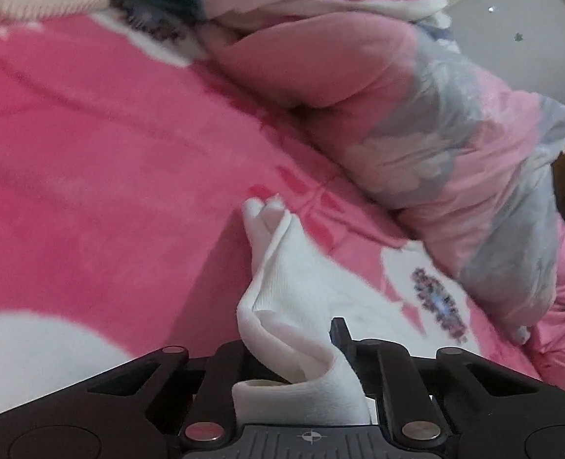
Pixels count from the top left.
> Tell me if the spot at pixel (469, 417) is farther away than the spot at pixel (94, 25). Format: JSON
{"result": false}
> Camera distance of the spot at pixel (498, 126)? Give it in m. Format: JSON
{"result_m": 0.439}
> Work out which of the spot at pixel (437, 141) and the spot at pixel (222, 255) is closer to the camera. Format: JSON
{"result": "spot at pixel (222, 255)"}
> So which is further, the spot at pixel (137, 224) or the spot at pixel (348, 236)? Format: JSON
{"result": "spot at pixel (348, 236)"}
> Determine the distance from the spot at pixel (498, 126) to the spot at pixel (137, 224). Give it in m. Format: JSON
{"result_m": 0.479}
